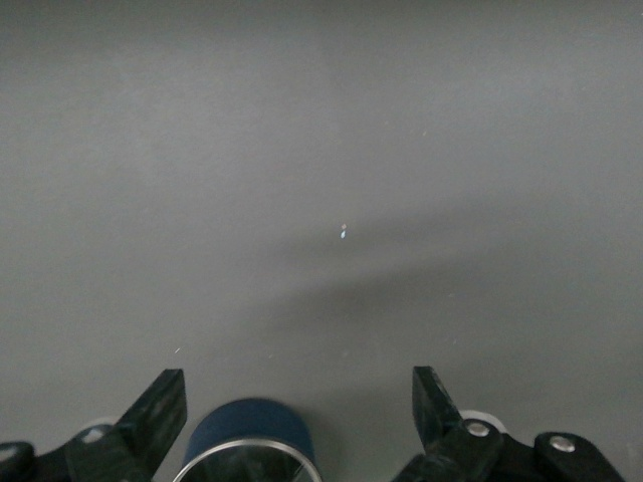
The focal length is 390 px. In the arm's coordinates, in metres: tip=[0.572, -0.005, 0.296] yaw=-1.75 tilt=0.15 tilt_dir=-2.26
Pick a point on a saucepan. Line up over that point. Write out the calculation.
Saucepan: at (241, 447)
Spot straight below the gripper: (282, 258)
Error right in the image ~ -0.052 m
Error up in the image ~ -0.191 m
Image right, in the arm's axes = (cos(yaw), sin(yaw)) = (cos(-1.75), sin(-1.75)) = (-0.178, -0.984)
Image up, in the arm's axes = (-sin(yaw), cos(yaw)) = (0.984, -0.178)
Move = error right * image right + error up * image up = -0.052 * (-0.178, -0.984) + (-0.191) * (0.984, -0.178) = (-0.179, 0.085) m
New position = tip + move = (0.572, -0.005) + (-0.179, 0.085) = (0.393, 0.080) m
Distance to move = sqrt((-0.179)**2 + 0.085**2) = 0.198 m
Lined up before moving (within 0.02 m)? 0.198 >= 0.02, so no
